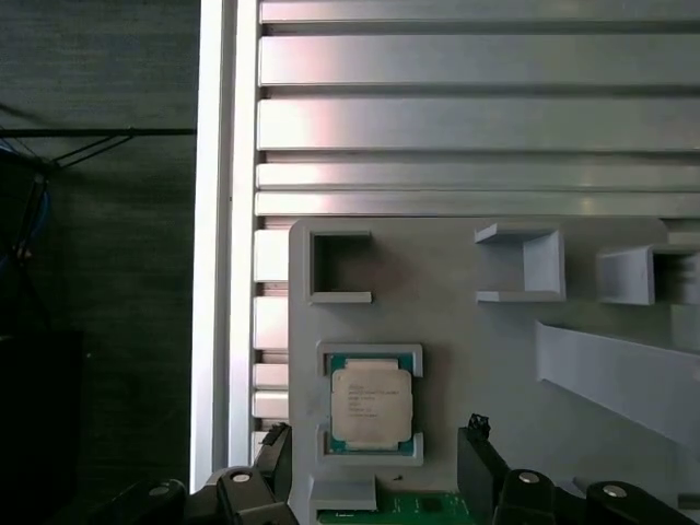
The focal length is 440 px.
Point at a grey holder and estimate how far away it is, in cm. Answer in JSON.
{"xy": [650, 273], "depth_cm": 20.7}
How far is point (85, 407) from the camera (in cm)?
110.3
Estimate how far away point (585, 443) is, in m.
0.243
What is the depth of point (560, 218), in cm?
25.0
